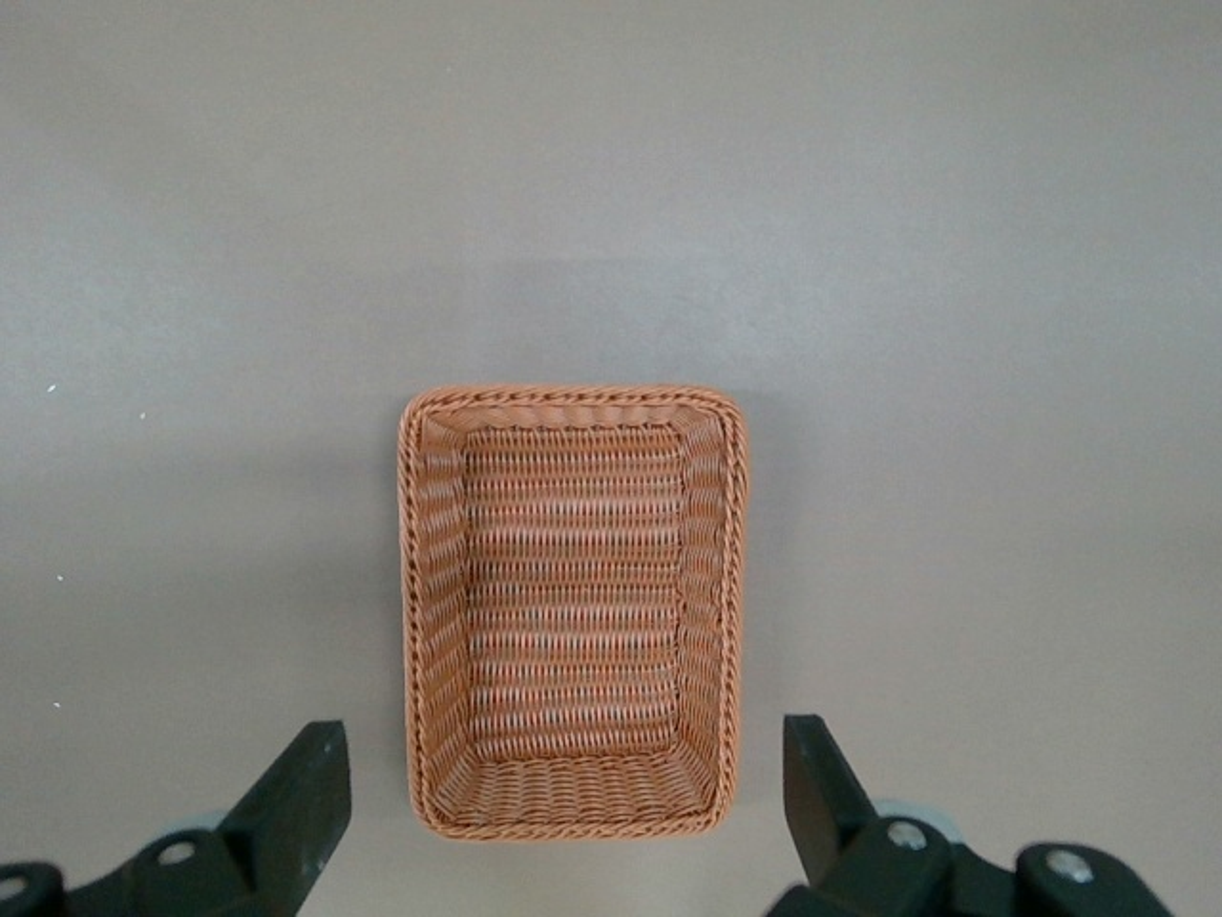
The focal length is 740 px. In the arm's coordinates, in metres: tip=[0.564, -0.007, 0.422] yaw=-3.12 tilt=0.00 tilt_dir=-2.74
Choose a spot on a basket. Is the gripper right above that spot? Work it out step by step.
Basket: pixel (569, 516)
Going straight down, the gripper lands at: (594, 477)
Error right in the image ~ -0.020 m
Error up in the image ~ -0.031 m
Image right, in the arm's axes = (cos(yaw), sin(yaw)) = (cos(-3.12), sin(-3.12)) = (-1.000, -0.022)
Image up, in the arm's axes = (-sin(yaw), cos(yaw)) = (0.022, -1.000)
Move = error right * image right + error up * image up = -0.020 * (-1.000, -0.022) + (-0.031) * (0.022, -1.000) = (0.019, 0.031) m
New position = tip + move = (0.564, -0.007) + (0.019, 0.031) = (0.583, 0.024) m
Length of the move = sqrt(0.019**2 + 0.031**2) = 0.036 m
Lined up (within 0.02 m)? 0.036 >= 0.02, so no
